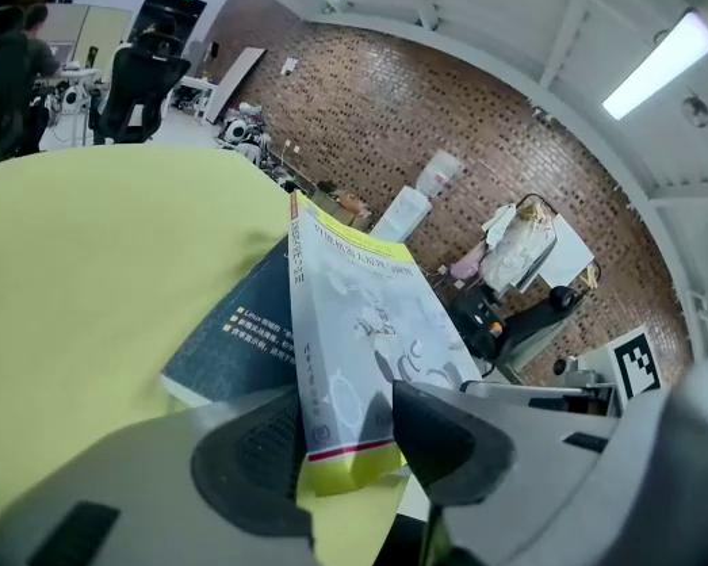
Tell me the distance from the viewpoint to the spot at pixel column 306, row 312. Give it in cm. Round it. Just the number.
11

What is the depth value of the dark blue book at column 229, row 339 in cm? Round it. Just the number.
10

Give the depth of the spot at pixel column 270, row 378 relative to the camera. Give it in cm. Round it. Just the number.
10

